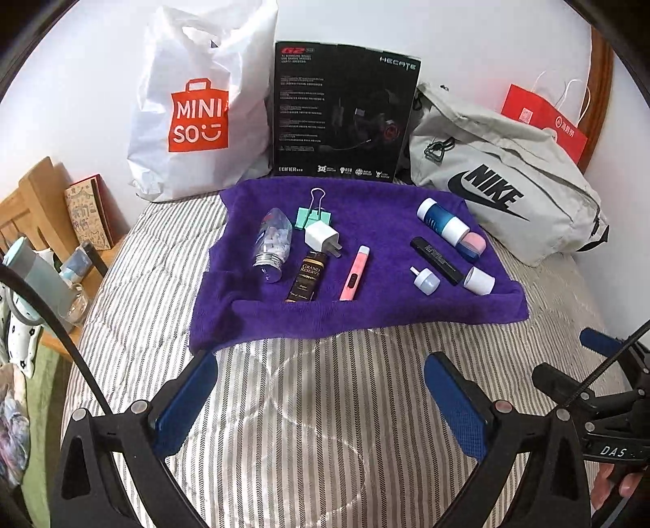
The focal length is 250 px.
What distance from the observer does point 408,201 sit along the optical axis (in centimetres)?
34.8

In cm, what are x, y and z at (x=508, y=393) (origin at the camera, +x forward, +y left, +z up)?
(19.1, -19.9, -11.9)

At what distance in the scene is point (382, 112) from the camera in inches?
12.10

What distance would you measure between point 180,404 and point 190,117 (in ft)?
1.057

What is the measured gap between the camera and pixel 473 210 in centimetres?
33.6

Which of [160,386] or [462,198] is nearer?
[160,386]

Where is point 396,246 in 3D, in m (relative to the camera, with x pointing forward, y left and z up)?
(0.303, -0.095, 0.044)

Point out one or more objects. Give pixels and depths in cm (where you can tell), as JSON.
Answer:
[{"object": "clear bottle", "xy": [273, 243]}, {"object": "white charger plug", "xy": [321, 237], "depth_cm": 26.4}, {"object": "white Miniso bag", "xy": [195, 109], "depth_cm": 22.8}, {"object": "red paper bag", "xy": [544, 122]}, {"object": "blue-and-white bottle", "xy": [440, 219], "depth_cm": 30.6}, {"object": "wooden bedside shelf", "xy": [36, 203]}]

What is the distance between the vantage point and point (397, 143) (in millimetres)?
348

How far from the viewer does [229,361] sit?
20.5 cm

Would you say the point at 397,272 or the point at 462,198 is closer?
the point at 397,272

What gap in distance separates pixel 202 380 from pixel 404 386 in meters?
0.174

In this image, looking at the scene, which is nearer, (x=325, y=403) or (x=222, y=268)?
(x=325, y=403)

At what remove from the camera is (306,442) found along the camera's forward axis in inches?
6.61

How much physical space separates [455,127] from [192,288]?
1.420 feet

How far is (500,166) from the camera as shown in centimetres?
28.1

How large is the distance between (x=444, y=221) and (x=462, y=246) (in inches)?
1.67

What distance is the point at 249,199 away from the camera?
30.5 centimetres
